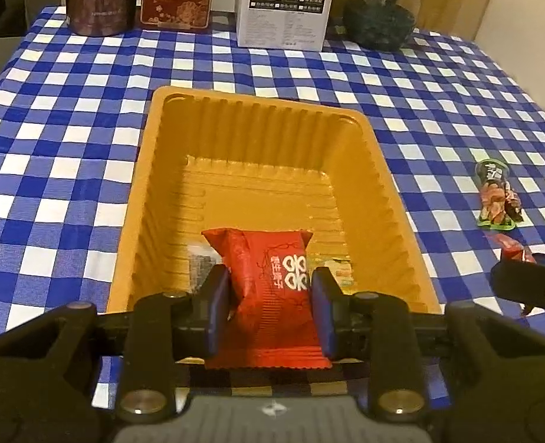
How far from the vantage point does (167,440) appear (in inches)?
2.16

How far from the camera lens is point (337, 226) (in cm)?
41.6

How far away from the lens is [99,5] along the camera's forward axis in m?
0.550

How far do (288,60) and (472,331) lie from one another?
1.954ft

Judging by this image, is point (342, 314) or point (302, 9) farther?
point (302, 9)

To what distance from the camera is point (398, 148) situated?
512mm

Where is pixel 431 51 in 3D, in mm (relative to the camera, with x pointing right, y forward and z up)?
(301, 741, 313)

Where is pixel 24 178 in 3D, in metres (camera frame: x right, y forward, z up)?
(-0.238, 0.373, 0.036)

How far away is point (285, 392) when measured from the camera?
0.960 ft

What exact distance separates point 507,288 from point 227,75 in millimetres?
475

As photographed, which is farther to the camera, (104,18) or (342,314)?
(104,18)

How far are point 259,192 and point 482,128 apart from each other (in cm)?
37.1

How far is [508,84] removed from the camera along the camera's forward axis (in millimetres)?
710

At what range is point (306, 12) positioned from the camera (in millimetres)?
596

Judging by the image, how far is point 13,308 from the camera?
28.7 centimetres

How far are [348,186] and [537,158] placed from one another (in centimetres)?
34.4

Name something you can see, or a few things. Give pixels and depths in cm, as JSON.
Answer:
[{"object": "red pack", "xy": [270, 285], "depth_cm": 15.1}, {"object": "tray", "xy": [261, 102], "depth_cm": 42.1}]

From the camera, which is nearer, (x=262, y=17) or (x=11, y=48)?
(x=262, y=17)
